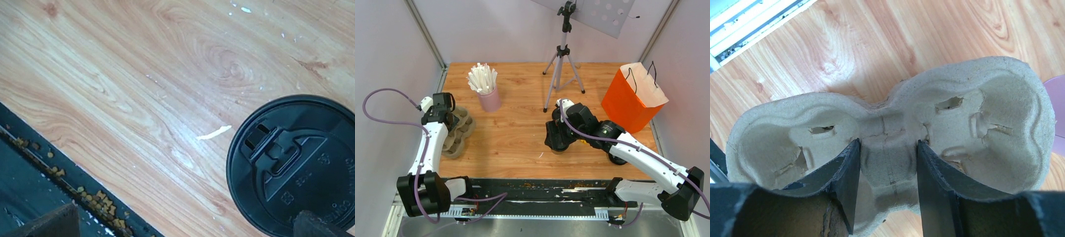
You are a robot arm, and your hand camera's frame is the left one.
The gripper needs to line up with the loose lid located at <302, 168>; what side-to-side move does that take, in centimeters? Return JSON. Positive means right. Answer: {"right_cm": 6.4}
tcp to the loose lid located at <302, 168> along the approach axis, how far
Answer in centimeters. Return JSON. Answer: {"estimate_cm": 5.1}
